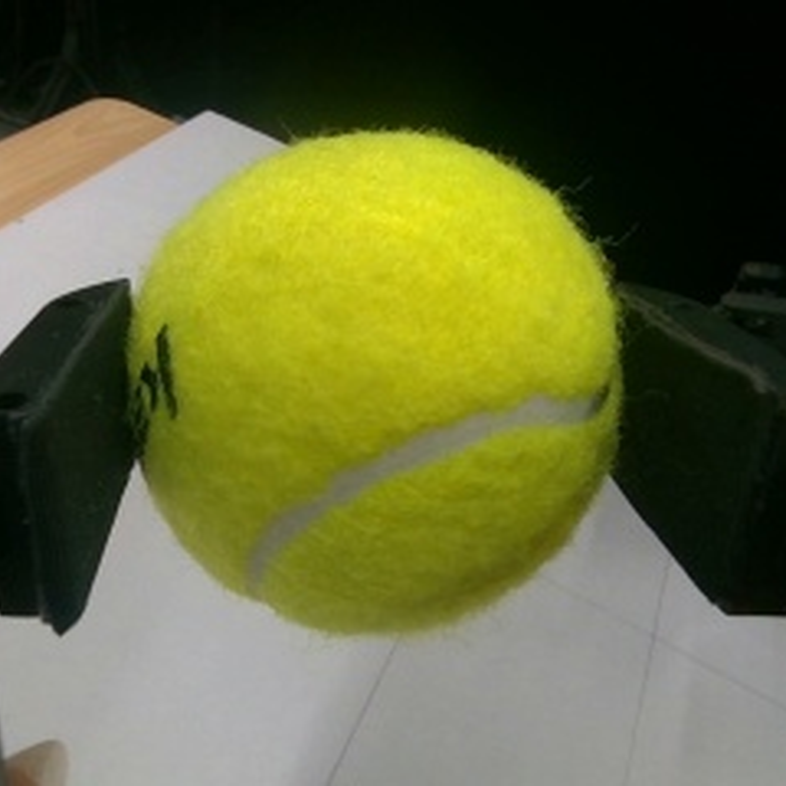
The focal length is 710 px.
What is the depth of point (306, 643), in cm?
26.8
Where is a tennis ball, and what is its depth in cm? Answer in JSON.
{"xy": [374, 329], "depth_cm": 7.6}
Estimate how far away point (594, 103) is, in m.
0.96
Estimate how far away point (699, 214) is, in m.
0.95
